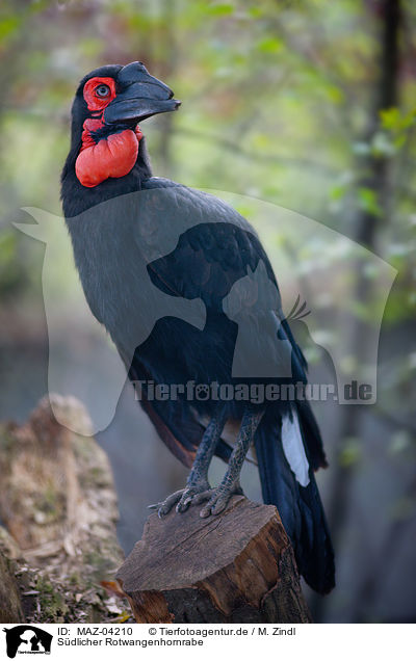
The wooden log @ (214, 569) has a depth from the camera of 4.2 feet.
